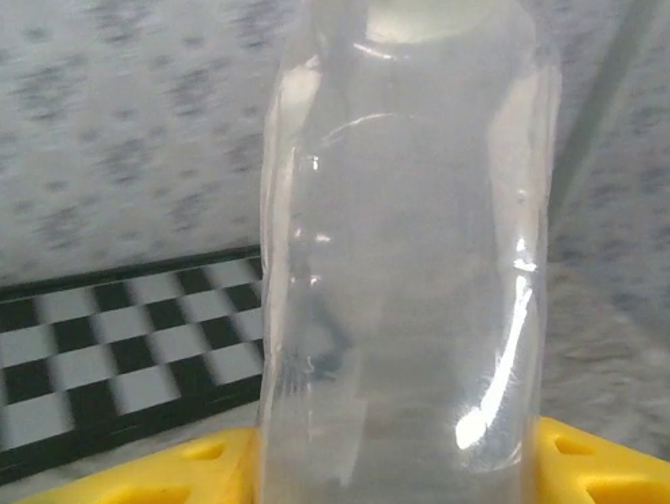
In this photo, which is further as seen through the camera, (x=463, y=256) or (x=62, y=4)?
(x=62, y=4)

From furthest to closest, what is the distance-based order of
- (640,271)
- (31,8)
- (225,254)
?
(640,271) > (225,254) > (31,8)

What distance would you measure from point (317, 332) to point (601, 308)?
76.5cm

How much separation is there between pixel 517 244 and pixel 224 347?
1.482 ft

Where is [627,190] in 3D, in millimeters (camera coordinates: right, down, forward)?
(446, -94, 776)

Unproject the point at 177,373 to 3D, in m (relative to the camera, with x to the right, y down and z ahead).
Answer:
(-0.136, 0.106, 0.473)

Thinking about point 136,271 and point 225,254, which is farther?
point 225,254

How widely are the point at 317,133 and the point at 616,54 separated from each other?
0.816 metres

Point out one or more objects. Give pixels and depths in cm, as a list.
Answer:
- bottle (404,266): 7.6 cm

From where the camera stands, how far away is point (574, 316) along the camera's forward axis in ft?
2.318

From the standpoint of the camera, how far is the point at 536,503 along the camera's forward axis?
0.073 m

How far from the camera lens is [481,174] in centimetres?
8.1

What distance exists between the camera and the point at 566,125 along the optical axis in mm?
802

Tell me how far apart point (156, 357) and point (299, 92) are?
443mm

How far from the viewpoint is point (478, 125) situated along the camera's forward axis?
0.273 feet

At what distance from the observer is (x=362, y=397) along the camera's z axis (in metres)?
0.073

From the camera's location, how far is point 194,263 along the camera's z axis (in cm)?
59.3

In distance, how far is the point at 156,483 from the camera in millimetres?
72
